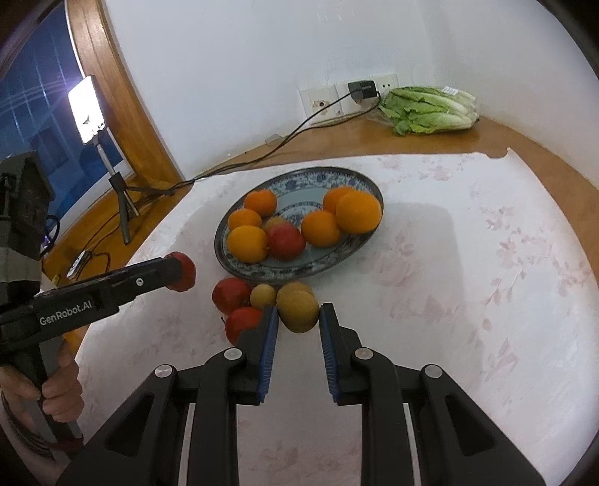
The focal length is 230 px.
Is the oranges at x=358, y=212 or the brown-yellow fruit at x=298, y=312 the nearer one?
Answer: the brown-yellow fruit
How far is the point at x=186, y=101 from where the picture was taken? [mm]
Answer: 385 mm
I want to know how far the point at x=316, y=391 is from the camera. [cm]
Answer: 12.6 cm
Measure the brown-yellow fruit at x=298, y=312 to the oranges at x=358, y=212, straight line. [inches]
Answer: 3.5 in
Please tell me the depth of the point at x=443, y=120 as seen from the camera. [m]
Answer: 0.302 m
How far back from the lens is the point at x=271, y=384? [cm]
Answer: 13.7 cm
